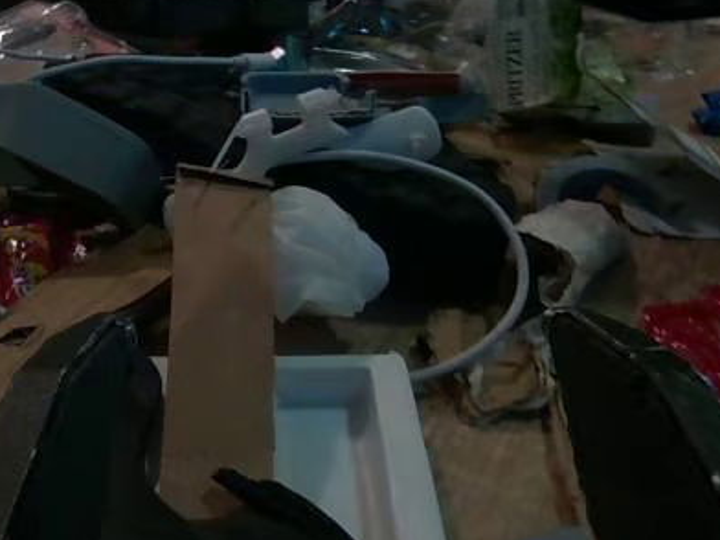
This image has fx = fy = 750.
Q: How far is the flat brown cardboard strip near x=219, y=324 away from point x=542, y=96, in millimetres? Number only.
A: 246
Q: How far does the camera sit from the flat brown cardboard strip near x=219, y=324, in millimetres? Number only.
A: 203
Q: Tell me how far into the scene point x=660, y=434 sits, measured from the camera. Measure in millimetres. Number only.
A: 86
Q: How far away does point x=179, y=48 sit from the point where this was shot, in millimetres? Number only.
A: 357
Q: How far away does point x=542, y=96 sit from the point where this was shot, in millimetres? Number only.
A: 385
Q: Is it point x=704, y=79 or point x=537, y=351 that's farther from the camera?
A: point x=704, y=79
